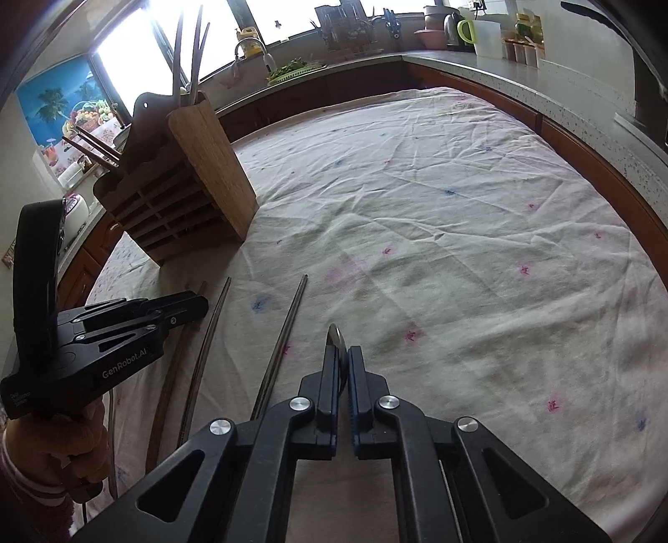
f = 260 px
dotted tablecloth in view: Yes
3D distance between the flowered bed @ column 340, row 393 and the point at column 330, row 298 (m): No flowered bed in this image
